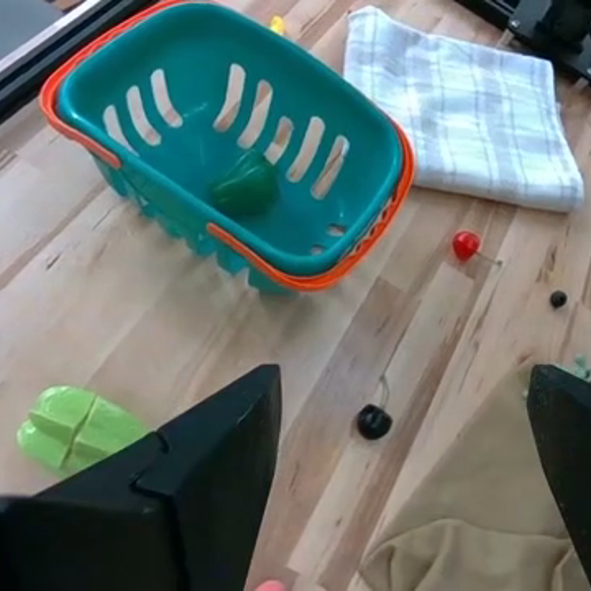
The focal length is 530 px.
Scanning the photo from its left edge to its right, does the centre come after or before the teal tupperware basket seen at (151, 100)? after
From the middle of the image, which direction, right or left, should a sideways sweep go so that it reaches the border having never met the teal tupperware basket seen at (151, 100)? right
